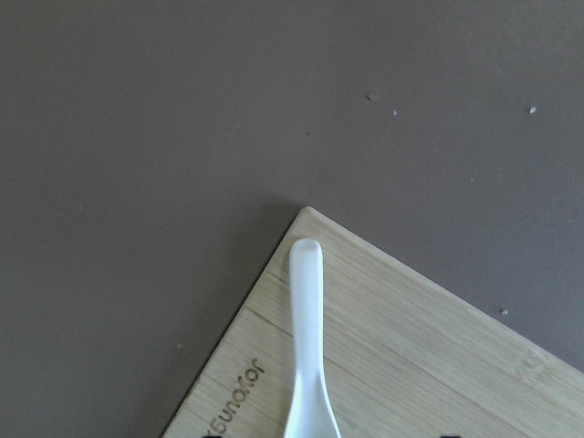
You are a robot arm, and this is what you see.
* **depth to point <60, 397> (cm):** 26
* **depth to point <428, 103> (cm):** 23
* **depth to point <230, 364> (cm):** 23
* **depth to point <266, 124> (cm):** 24
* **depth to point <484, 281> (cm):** 23
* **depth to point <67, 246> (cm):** 26
